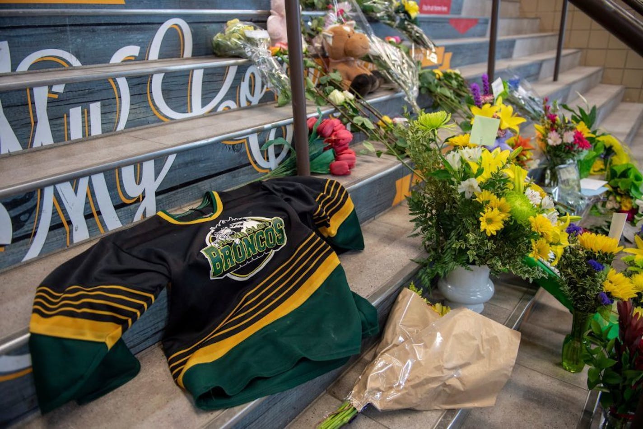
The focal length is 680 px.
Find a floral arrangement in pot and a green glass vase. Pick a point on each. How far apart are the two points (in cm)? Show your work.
Floral arrangement in pot: at (476, 210), depth ≈ 186.8 cm
Green glass vase: at (575, 342), depth ≈ 194.4 cm
Gap in the image plane ≈ 48.3 cm
Depth gap = 194.4 − 186.8 = 7.6 cm
Total distance = √(gap in the image plane² + depth gap²) = √(48.3² + 7.6²) = 48.9 cm
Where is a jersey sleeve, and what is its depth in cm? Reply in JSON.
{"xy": [89, 324], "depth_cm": 145.3}
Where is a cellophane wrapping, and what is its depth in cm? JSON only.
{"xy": [436, 359], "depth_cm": 168.8}
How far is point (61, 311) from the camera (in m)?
1.444
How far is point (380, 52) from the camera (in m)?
2.753
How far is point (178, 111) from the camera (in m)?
2.206
